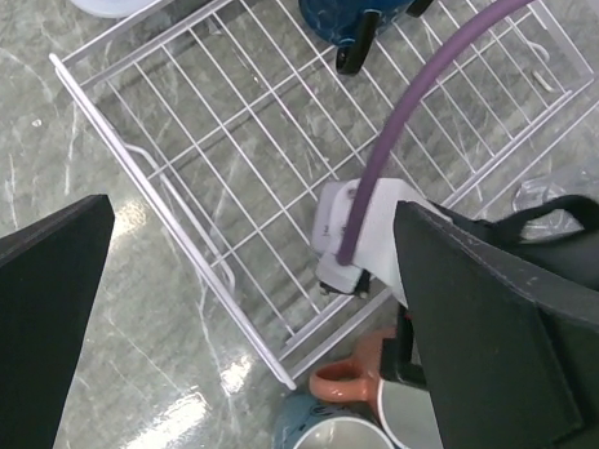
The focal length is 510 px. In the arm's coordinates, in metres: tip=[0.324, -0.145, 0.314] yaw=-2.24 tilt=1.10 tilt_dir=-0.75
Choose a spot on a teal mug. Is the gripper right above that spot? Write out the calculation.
Teal mug: at (313, 427)
Spot straight below the gripper: (207, 242)
Offset right in the image ≈ 0.070 m
Offset up in the image ≈ -0.122 m
Image right, in the arm's axes = (cos(yaw), sin(yaw)) = (cos(-2.24), sin(-2.24)) = (-0.620, -0.784)
Image up, in the arm's axes = (-sin(yaw), cos(yaw)) = (0.784, -0.620)
Move = offset right × image right + offset up × image up = 0.070 × (-0.620, -0.784) + (-0.122) × (0.784, -0.620) = (-0.139, 0.021) m
New position = tip + move = (0.324, -0.145) + (-0.139, 0.021) = (0.185, -0.124) m
Distance to move = √((-0.139)² + 0.021²) = 0.141 m
Lined up (within 0.02 m)? 0.141 ≥ 0.02, so no
